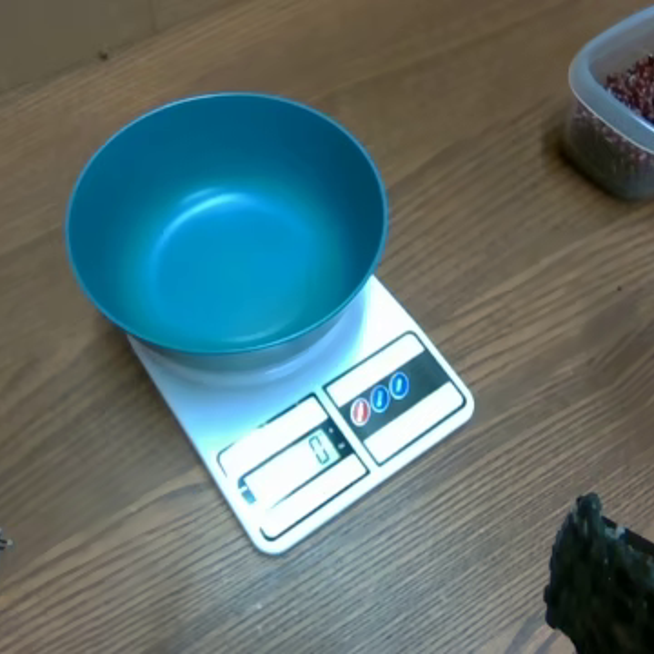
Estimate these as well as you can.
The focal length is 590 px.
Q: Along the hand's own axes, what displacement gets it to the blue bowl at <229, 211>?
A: Left 34 mm; down 28 mm; forward 303 mm.
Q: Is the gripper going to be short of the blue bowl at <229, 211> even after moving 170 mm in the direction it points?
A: Yes.
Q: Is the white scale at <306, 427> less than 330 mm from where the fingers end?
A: Yes.
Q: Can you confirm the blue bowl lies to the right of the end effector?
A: No.
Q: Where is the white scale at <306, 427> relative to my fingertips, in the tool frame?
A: Right 14 mm; down 127 mm; forward 207 mm.
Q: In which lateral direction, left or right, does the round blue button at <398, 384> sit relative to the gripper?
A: Right.
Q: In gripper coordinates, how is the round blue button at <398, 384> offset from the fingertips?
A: Right 69 mm; down 112 mm; forward 229 mm.
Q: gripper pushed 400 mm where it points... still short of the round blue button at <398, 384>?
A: No.
